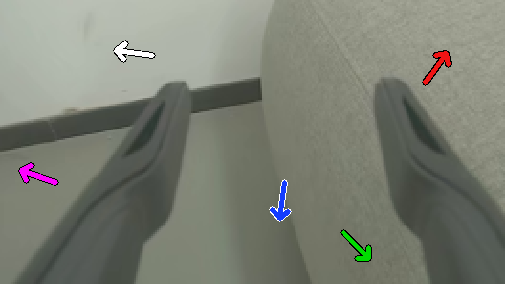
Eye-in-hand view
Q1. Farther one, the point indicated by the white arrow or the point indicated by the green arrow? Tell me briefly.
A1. It's the point indicated by the white arrow.

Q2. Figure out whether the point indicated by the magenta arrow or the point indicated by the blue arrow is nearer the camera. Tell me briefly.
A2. That's the point indicated by the blue arrow.

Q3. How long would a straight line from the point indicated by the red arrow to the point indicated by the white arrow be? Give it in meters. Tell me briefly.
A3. My estimate is 0.553 meters.

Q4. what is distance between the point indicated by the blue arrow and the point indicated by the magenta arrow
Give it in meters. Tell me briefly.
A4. Roughly 0.423 meters in a straight line.

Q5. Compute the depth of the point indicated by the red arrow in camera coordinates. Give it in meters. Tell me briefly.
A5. 0.269 meters, roughly.

